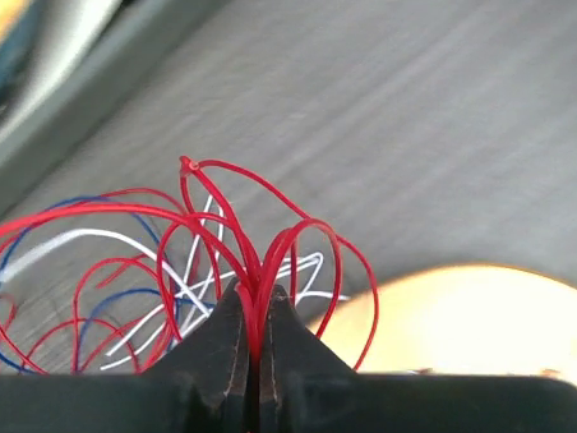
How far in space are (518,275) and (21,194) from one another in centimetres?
25.2

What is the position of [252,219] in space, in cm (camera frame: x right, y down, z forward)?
(-1.9, 0.1, 26.0)

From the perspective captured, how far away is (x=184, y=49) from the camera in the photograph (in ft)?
0.906

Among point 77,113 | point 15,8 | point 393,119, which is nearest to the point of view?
point 15,8

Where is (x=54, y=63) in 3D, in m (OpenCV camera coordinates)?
(-0.115, -0.075, 0.243)

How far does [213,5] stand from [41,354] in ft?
0.692

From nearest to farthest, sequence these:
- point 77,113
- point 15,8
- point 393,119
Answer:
1. point 15,8
2. point 77,113
3. point 393,119

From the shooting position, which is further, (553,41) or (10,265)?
(10,265)

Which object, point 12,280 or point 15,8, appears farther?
point 12,280

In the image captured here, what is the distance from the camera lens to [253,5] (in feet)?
0.901

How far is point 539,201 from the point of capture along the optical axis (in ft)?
0.794

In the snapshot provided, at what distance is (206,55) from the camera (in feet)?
0.900

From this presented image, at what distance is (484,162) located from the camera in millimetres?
248

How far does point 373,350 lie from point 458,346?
38 millimetres

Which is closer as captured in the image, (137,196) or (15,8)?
(15,8)

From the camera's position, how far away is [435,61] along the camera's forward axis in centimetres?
25.7

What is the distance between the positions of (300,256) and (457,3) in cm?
15.1

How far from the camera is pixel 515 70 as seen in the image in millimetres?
252

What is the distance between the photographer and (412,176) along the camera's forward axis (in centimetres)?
25.1

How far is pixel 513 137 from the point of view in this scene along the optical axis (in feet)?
0.812

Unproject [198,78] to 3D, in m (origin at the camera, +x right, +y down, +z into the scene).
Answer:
(-0.049, -0.075, 0.273)

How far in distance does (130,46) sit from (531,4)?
7.69 inches

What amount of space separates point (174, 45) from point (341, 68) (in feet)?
0.292
